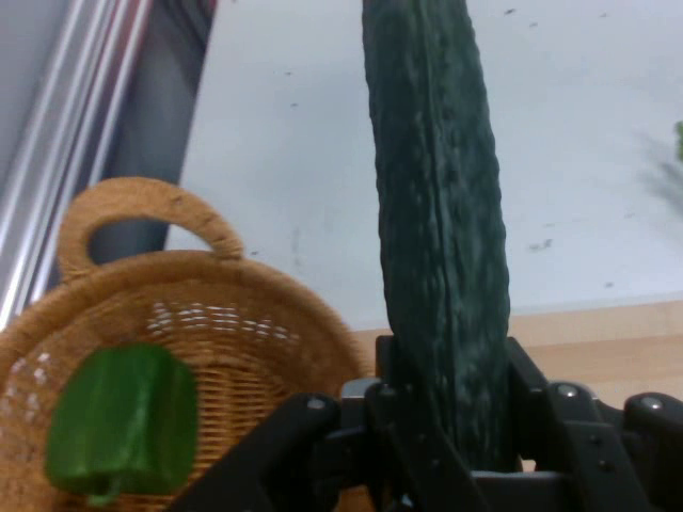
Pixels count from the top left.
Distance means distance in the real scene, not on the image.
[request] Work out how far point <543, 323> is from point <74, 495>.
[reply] 29.9cm
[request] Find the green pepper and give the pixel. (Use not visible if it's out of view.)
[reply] <123, 421>
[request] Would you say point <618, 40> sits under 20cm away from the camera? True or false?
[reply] false
